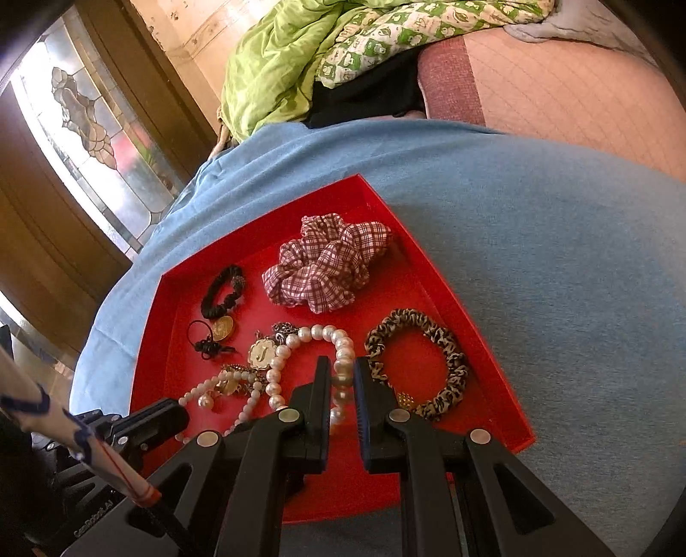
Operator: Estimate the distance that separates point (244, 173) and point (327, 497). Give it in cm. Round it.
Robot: approx 44 cm
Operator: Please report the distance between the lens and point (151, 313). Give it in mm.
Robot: Close to 209 mm.
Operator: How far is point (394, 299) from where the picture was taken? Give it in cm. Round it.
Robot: The camera is 17 cm from point (394, 299).
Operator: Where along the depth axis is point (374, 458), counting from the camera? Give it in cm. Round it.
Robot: 7 cm.
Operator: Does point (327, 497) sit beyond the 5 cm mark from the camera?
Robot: yep
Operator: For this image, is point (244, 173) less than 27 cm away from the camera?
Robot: nope
